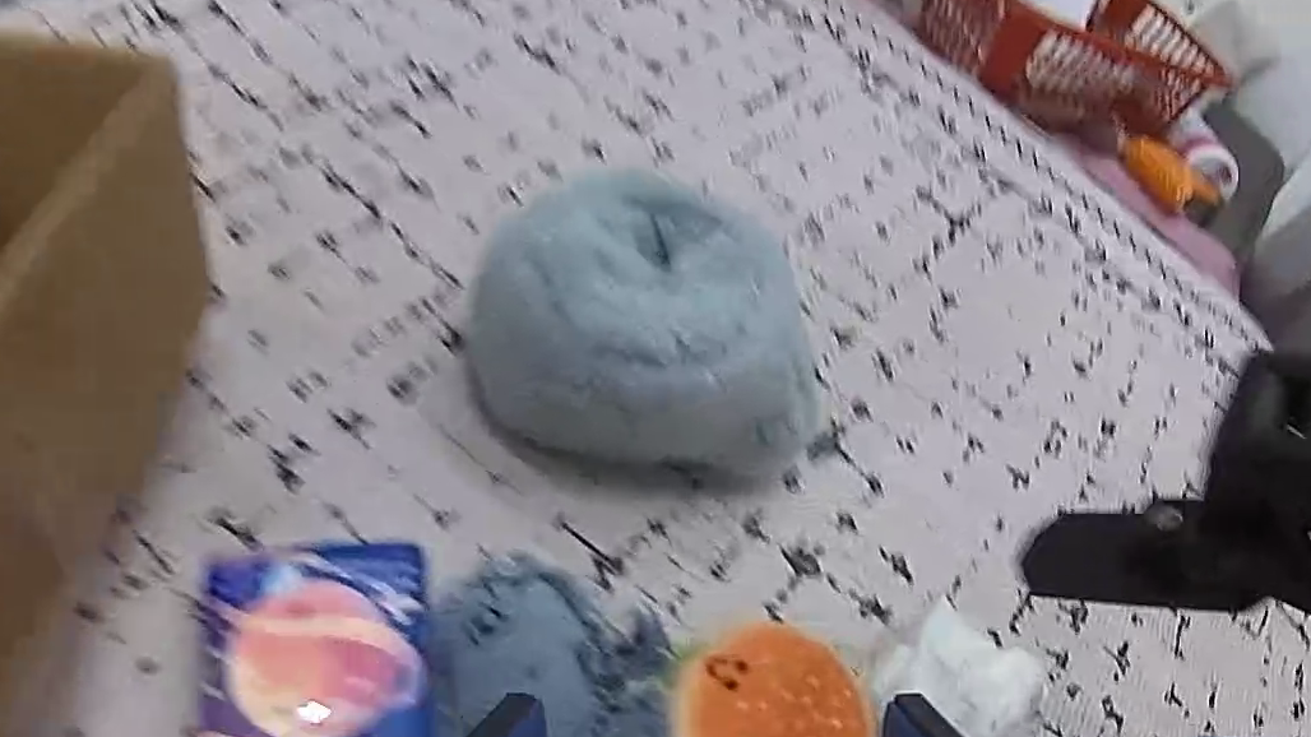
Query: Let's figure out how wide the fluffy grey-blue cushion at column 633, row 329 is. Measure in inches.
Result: 3.3 in
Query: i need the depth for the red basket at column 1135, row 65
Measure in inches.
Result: 18.7 in
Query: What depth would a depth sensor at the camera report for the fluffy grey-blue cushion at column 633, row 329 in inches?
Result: 8.3 in
